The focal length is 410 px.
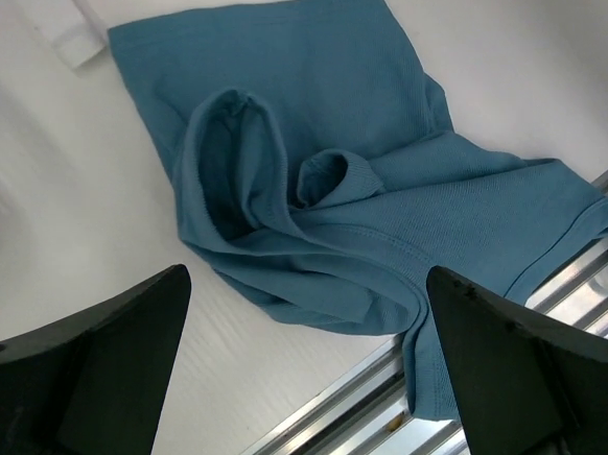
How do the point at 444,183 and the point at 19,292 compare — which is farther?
the point at 19,292

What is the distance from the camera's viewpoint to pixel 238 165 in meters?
0.256

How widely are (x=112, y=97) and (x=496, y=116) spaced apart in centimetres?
28.0

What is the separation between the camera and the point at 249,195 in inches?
10.13

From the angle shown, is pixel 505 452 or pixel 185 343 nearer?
pixel 505 452

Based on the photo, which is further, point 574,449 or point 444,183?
point 444,183

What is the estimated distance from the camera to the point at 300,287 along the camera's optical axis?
257 mm

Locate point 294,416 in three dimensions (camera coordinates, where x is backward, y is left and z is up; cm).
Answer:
(-29.5, 0.7, -13.8)

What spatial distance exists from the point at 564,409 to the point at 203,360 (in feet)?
0.848

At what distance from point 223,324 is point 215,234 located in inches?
3.49

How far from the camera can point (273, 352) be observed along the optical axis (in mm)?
294

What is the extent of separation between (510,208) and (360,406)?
178mm

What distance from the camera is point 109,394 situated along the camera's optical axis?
0.309ft

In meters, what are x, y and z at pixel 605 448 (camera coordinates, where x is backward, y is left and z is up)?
(-0.064, -0.049, -0.036)

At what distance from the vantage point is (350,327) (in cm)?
28.5

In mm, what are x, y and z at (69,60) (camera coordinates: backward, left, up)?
(-270, 154, 110)

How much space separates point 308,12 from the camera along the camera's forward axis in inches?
11.37

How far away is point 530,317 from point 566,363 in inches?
1.05

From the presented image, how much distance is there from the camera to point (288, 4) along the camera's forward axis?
29.0 centimetres

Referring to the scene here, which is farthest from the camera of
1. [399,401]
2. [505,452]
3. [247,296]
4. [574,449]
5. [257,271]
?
[399,401]

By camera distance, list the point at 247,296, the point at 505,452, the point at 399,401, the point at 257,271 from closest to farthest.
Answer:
the point at 505,452 < the point at 257,271 < the point at 247,296 < the point at 399,401

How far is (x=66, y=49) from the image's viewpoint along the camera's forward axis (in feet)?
0.877

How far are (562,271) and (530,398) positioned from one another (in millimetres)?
267
